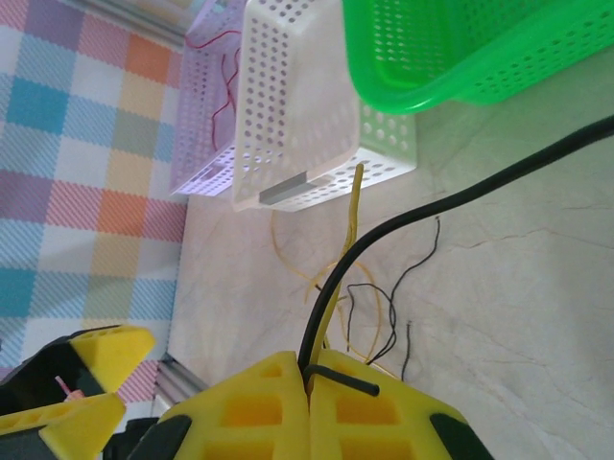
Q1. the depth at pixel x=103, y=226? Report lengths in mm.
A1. Looks like 767 millimeters.

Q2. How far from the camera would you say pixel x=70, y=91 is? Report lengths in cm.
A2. It's roughly 74.0 centimeters from the lens.

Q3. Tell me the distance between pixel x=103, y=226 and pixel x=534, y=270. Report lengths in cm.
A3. Approximately 76.6 centimeters.

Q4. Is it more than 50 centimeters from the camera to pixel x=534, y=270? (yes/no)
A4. No.

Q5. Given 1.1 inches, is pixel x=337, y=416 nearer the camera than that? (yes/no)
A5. No.

